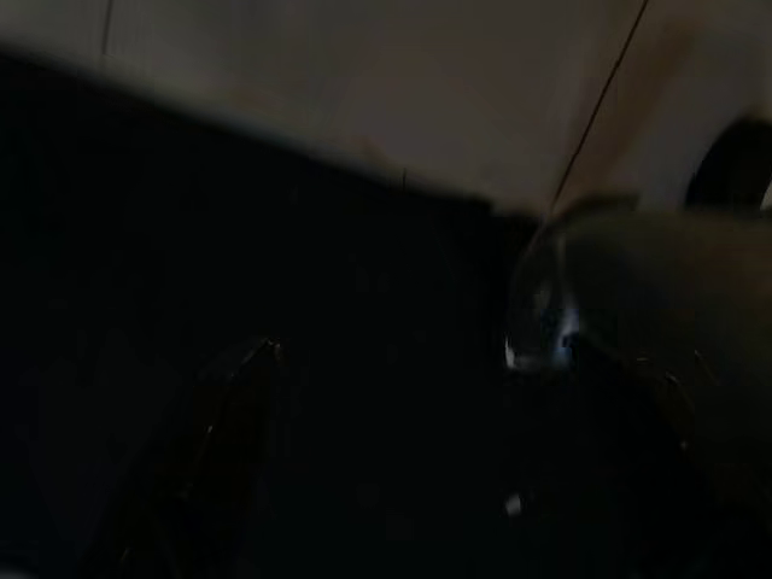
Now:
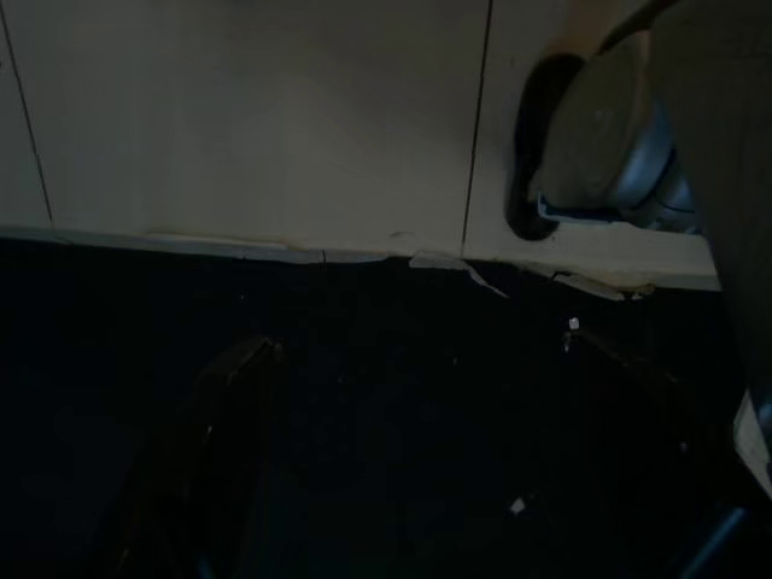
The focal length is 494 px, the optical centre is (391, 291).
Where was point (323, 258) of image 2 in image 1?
[403, 179]
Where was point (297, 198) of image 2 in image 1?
[394, 103]
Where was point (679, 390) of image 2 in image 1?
on the gripper
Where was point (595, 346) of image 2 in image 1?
on the gripper
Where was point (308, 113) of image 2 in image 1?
out of view
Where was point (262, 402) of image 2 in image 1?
on the gripper
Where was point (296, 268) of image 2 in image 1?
[367, 182]
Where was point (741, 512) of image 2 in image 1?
on the gripper
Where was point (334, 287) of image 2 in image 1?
[402, 214]
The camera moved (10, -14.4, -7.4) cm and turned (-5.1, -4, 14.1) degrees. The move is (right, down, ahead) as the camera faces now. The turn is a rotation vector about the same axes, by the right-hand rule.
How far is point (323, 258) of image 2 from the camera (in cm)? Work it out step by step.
Match in image 1: (403, 179)
Lens distortion: small
With the camera's turn undone = (403, 179) rotated by (5.1, 4, -14.1) degrees = (404, 128)
Parallax in y = 128 - 258 = -130 px
Pixels from centre = 128 - 291 = -163 px
Depth = (focal length * move down - pixels from centre * move ahead) / parallax = (494 * (-14.4) - (-163) * (-7.4)) / (-130) = (-7113.6 - 1206.2) / (-130) = -8319.8 / (-130) = 64.0 cm
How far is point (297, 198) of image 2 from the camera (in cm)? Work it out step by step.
Match in image 1: (394, 103)
Lens distortion: small
With the camera's turn undone = (394, 103) rotated by (5.1, 4, -14.1) degrees = (376, 52)
Parallax in y = 52 - 198 = -146 px
Pixels from centre = 52 - 291 = -239 px
Depth = (focal length * move down - pixels from centre * move ahead) / parallax = (494 * (-14.4) - (-239) * (-7.4)) / (-146) = (-7113.6 - 1768.6) / (-146) = -8882.2 / (-146) = 60.8 cm
